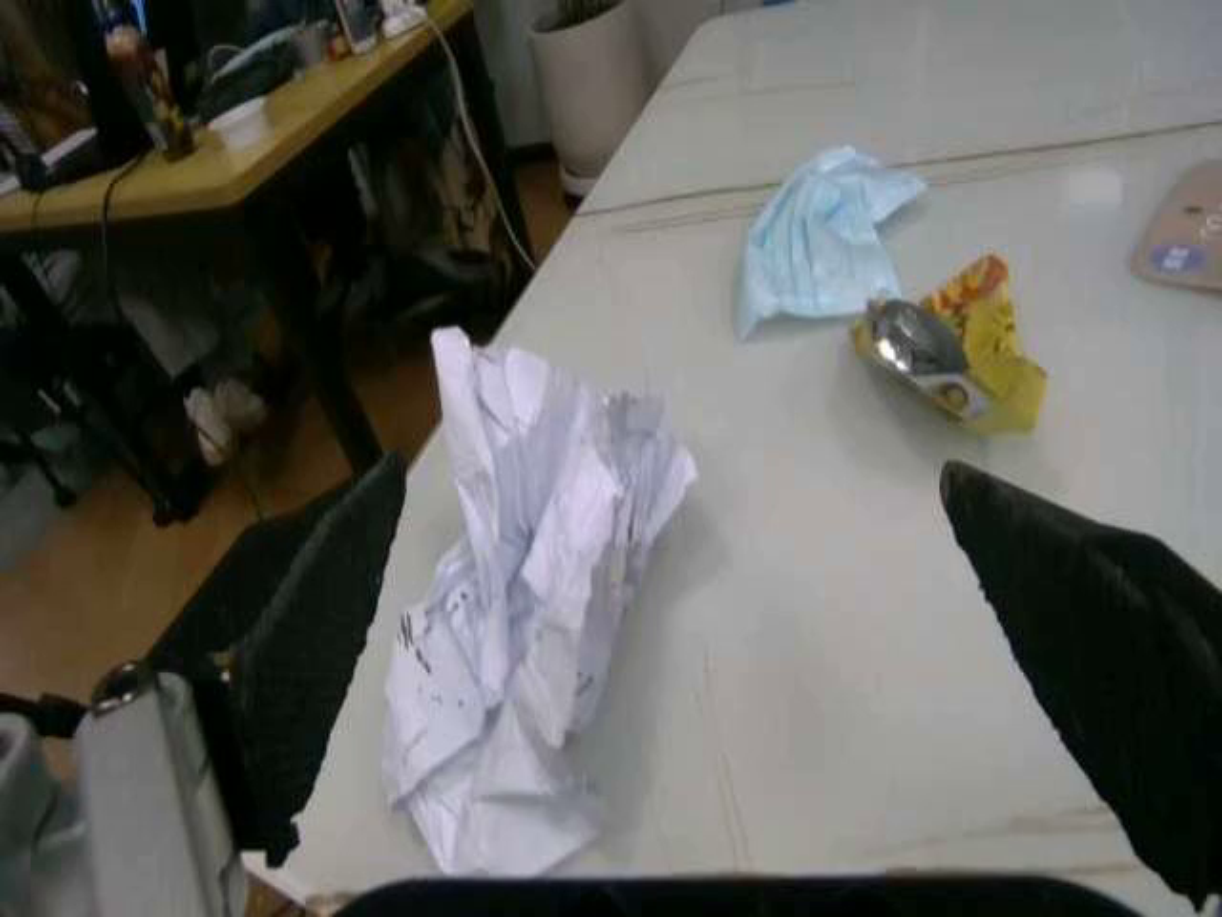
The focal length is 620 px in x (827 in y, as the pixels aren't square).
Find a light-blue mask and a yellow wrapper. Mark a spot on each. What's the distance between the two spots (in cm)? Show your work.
Light-blue mask: pixel (816, 262), depth ≈ 37.3 cm
Yellow wrapper: pixel (995, 396), depth ≈ 24.1 cm
Offset in the image plane ≈ 7.5 cm
Depth offset = 37.3 - 24.1 = 13.2 cm
Straight-line distance = √(offset in the image plane² + depth offset²) = √(7.5² + 13.2²) = 15.2 cm
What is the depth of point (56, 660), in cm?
156.2
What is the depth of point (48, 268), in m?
1.566
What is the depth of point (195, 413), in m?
1.670
